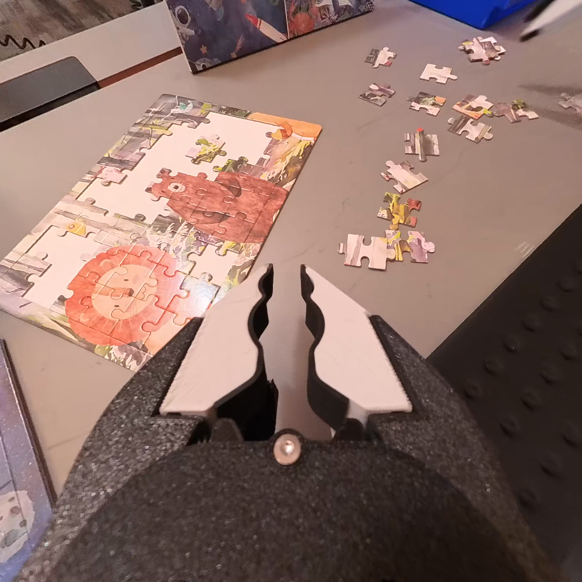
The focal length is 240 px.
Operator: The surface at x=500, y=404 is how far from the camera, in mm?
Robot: 143 mm.
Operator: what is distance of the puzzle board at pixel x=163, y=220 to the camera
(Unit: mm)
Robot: 234 mm.
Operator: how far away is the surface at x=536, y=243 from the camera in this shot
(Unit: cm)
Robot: 20.6 cm.
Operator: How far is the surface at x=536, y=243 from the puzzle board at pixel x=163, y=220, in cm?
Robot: 33.1 cm.
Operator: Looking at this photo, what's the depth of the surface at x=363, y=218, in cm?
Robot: 22.5 cm.
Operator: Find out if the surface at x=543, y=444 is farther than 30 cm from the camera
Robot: No.
